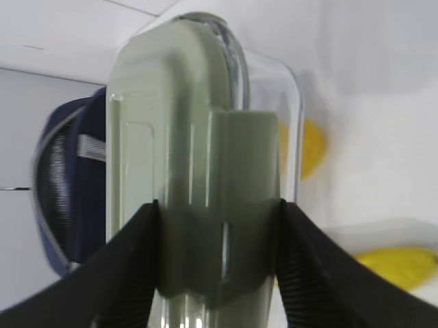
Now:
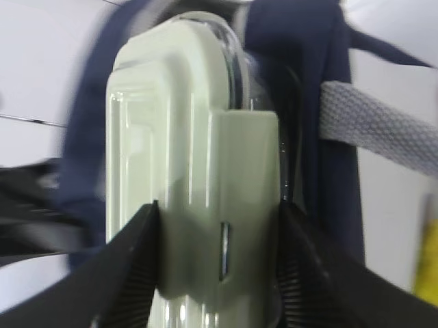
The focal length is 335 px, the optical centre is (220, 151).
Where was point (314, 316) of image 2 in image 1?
on the gripper
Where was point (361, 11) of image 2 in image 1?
hidden
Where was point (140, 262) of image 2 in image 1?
on the gripper
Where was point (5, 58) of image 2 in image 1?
out of view
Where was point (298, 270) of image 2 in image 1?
on the gripper
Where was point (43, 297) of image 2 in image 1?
on the gripper
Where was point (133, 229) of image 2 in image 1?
on the gripper
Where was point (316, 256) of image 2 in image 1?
on the gripper
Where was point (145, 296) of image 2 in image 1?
on the gripper
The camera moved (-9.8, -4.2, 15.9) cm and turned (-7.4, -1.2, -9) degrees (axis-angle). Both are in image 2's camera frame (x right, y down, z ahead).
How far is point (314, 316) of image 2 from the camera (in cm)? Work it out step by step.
In image 1: it moves with the camera, so can't triangulate
Depth ≈ 7.5 cm
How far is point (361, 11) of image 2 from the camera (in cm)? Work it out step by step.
In image 1: hidden, so can't triangulate
Depth ≈ 32.1 cm
